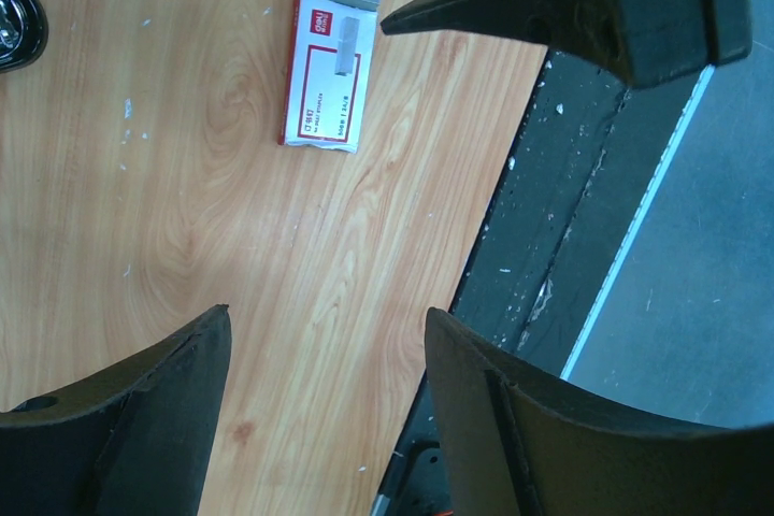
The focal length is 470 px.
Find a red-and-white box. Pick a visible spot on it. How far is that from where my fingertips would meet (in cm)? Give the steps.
Where the fingertips would meet: at (326, 316), depth ≈ 14.9 cm
Red-and-white box: at (333, 26), depth ≈ 21.7 cm
Forward = object depth - fingertip depth = 21.7 - 14.9 = 6.8 cm
Right of the fingertips ≈ 0.3 cm
Down from the fingertips ≈ -12.8 cm
Straight-line distance = √(forward² + right² + down²) = √(6.8² + 0.3² + (-12.8)²) = 14.5 cm
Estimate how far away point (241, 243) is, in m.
0.250
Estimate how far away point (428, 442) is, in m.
0.343
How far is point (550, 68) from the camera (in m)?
0.272
